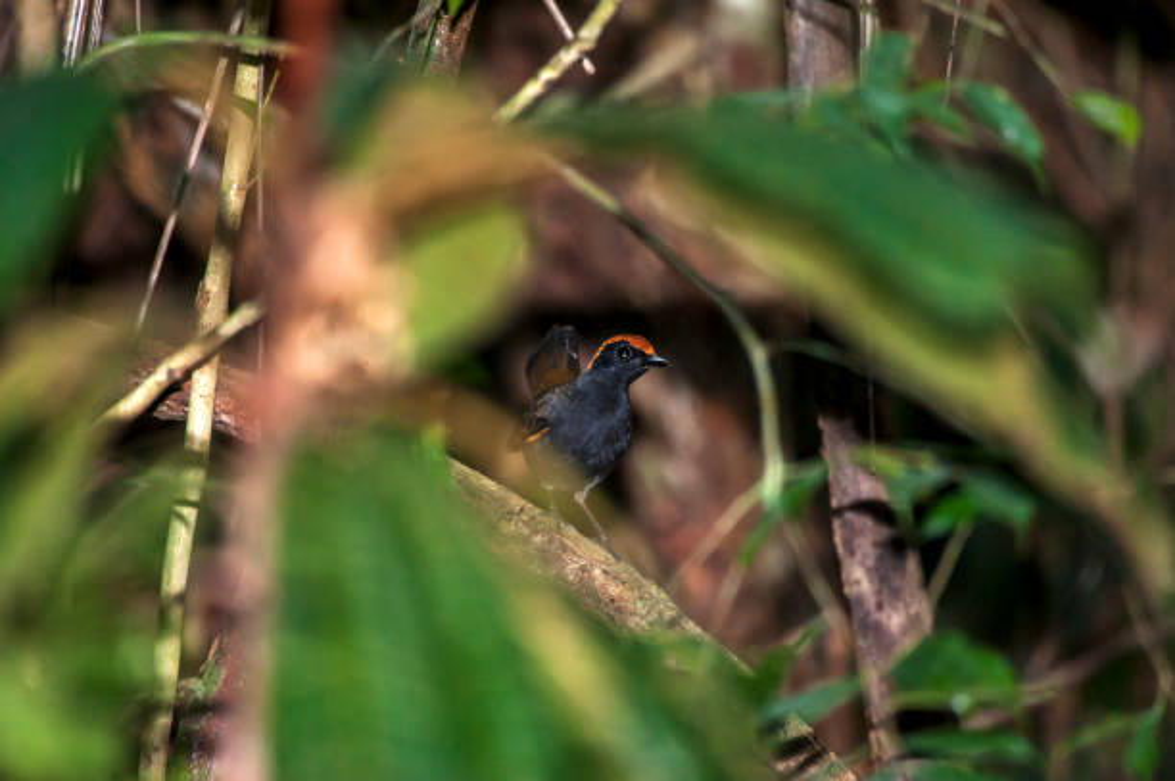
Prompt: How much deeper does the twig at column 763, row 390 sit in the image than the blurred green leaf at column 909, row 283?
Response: 28.1 cm.

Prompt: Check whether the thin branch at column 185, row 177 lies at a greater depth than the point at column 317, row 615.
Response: Yes.

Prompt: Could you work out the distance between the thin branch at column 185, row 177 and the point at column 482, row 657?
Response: 55.9 cm.

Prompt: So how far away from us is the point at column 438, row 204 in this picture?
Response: 60.5 cm.

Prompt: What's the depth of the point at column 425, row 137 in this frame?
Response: 58.3 cm.

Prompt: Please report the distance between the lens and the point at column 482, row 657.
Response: 57.1 cm.

